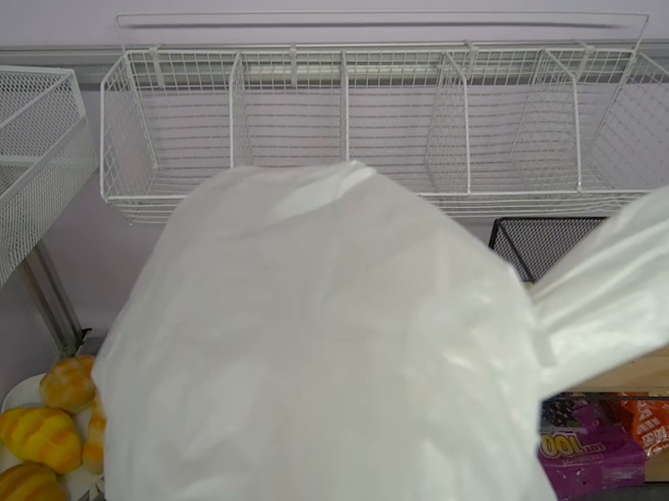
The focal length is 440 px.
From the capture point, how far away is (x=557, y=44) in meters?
0.498

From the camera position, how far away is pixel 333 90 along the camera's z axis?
1.712 ft

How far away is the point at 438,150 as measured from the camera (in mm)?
575

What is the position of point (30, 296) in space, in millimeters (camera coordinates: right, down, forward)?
(-440, 63, 627)

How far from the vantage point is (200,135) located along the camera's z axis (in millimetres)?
538

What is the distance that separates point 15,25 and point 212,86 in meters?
0.206

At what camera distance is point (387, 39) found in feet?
1.598

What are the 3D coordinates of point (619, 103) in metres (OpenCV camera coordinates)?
(0.355, -0.170, 0.555)

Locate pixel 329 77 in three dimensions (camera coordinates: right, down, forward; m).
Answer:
(-0.005, -0.179, 0.494)

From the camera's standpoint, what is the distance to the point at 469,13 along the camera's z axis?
18.93 inches

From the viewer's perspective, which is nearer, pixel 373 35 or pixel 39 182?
pixel 39 182

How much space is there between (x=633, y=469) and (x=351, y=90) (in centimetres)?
49.5

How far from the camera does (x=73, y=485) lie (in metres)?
0.496

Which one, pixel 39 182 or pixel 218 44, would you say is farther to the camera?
pixel 218 44

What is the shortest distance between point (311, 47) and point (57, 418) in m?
0.506

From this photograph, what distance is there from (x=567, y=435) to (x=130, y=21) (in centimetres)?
63.2

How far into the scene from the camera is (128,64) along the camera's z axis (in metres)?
0.463

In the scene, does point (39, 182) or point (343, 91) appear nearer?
point (39, 182)

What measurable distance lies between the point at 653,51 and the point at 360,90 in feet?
1.087

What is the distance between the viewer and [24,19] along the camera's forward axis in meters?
0.462

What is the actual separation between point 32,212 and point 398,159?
407 mm
